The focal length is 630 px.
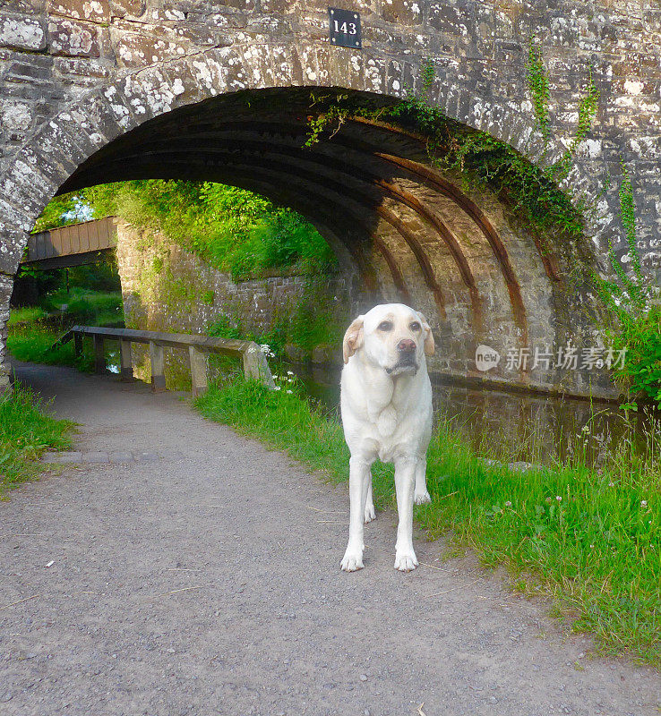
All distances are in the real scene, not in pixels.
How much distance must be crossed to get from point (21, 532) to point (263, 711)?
2.11 metres

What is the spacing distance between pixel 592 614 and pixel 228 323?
1438cm

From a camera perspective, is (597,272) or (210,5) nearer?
(210,5)

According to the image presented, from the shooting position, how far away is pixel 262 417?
6.28 m

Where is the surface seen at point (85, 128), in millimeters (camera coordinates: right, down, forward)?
(-2024, -1898, 5211)

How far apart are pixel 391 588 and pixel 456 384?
831 cm

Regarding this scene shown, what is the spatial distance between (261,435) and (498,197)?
4.79 m

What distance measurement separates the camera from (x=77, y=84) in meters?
5.20

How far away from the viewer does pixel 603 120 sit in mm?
7730

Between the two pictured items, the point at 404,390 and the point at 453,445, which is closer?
the point at 404,390

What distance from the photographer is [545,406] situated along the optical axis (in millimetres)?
8430

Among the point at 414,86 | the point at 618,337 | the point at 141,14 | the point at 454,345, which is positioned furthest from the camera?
the point at 454,345

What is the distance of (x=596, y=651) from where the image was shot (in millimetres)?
2248

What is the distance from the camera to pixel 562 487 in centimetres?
348

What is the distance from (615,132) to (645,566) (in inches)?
265

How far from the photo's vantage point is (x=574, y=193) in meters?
7.57

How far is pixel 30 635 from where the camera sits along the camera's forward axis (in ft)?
7.80

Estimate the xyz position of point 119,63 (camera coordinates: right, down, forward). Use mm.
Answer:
(-1791, -2506, 5355)

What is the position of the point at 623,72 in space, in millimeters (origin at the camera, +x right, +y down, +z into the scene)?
(3628, -3529, 7801)

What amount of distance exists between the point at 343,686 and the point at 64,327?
2630cm

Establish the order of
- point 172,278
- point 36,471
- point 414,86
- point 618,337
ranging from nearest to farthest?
point 36,471, point 414,86, point 618,337, point 172,278

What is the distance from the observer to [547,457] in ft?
18.7

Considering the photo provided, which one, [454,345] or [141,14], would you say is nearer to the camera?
[141,14]
